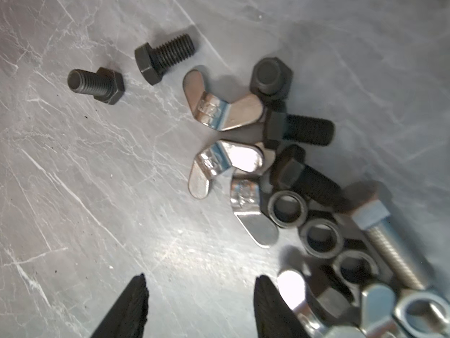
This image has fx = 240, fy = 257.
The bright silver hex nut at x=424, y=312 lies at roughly 12.0cm from the camera.
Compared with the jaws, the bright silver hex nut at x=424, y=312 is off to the right.
